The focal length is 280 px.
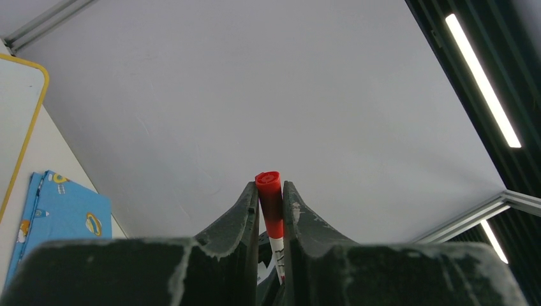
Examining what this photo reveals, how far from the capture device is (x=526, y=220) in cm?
262.1

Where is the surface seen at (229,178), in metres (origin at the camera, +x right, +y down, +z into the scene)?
(-0.125, 0.066, 0.758)

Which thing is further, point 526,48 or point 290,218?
point 526,48

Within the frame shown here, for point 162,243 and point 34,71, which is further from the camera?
point 34,71

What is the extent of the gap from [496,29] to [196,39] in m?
2.119

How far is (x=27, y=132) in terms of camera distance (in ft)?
1.281

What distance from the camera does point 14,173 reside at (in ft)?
1.302

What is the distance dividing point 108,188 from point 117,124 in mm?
181

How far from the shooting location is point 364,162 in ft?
2.436

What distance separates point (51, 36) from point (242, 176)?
0.643m

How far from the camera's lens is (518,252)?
2973mm

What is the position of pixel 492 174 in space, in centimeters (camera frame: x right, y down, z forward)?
(58.5, 5.5, 73.4)

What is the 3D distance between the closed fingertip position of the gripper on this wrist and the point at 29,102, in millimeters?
413

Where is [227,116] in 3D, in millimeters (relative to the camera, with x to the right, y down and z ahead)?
(-128, -100, 744)

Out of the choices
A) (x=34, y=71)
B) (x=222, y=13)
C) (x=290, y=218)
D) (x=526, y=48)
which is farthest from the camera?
(x=526, y=48)

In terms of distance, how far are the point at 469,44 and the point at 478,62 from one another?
6.01 inches

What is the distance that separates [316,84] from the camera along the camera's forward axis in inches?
28.69

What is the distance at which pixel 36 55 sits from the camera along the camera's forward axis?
745 millimetres

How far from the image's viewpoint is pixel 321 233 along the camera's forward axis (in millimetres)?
81

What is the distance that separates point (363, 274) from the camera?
1.23 inches

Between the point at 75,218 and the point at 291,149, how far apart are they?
52.1 centimetres

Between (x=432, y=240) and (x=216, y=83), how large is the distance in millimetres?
719

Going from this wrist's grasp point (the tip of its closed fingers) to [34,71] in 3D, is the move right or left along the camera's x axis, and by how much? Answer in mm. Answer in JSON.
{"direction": "left", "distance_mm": 318}

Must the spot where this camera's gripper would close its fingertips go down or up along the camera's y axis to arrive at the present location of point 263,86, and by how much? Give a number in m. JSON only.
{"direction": "up", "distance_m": 0.198}

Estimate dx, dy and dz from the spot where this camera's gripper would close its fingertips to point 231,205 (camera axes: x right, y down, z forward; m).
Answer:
(-0.119, 0.125, 0.616)

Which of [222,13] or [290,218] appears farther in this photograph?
[222,13]

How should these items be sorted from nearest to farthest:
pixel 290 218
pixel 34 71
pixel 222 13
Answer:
pixel 290 218, pixel 34 71, pixel 222 13
